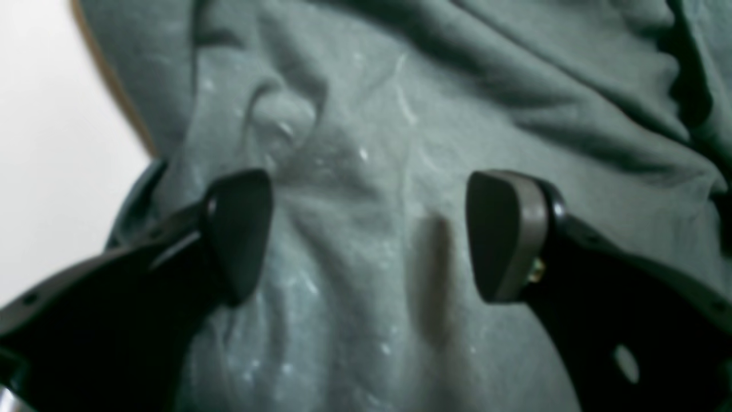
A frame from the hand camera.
spatial distance the surface at <130, 150> to the surface at <624, 43> = 26.2 centimetres
camera-nearest of the surface at <378, 204> and the surface at <624, 43> = The surface at <378, 204>
the surface at <492, 63> range from camera = 13.1 centimetres
